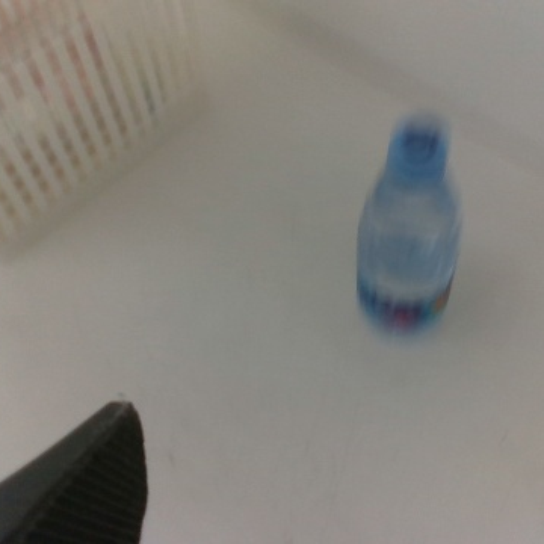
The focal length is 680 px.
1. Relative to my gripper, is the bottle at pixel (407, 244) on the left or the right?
right
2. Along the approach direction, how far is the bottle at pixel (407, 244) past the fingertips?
28.1 centimetres
